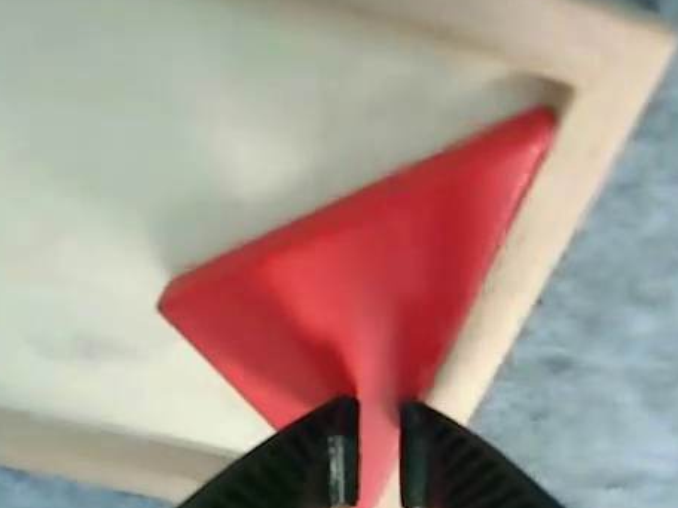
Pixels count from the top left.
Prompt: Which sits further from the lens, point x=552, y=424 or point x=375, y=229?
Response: Point x=552, y=424

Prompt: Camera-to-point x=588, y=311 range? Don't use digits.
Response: Eleven centimetres

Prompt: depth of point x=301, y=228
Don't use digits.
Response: Ten centimetres

